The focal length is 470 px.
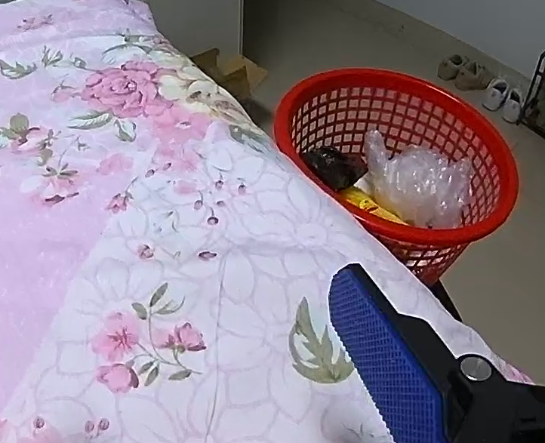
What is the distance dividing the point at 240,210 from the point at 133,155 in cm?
8.2

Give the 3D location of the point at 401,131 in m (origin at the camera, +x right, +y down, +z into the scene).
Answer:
(0.132, -0.084, 0.450)

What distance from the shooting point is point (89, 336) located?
0.199 metres

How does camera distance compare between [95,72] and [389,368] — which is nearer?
[389,368]

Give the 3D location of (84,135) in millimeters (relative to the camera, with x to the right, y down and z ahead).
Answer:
(-127, -57, 292)

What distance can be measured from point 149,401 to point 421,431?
13.4 centimetres

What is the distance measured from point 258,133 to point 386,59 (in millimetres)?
1728

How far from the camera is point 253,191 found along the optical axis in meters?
0.267

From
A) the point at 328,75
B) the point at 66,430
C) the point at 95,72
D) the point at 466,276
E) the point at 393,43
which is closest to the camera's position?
the point at 66,430

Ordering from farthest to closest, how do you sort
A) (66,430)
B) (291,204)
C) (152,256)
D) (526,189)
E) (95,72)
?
(526,189) → (95,72) → (291,204) → (152,256) → (66,430)

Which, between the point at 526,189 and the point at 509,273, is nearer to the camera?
the point at 509,273

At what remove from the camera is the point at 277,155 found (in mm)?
290

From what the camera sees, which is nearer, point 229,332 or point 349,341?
point 349,341

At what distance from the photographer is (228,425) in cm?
18.1

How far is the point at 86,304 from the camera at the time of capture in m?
0.209

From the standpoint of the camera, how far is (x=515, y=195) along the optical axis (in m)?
0.322

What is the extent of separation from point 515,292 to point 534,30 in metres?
1.139

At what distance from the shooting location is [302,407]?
0.624 ft

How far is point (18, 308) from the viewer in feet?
0.661

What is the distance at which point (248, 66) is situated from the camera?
49.52 inches

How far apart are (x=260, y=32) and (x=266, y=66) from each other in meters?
0.319

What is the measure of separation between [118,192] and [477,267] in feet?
3.625

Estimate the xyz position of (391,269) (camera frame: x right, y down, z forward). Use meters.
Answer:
(0.065, 0.026, 0.245)
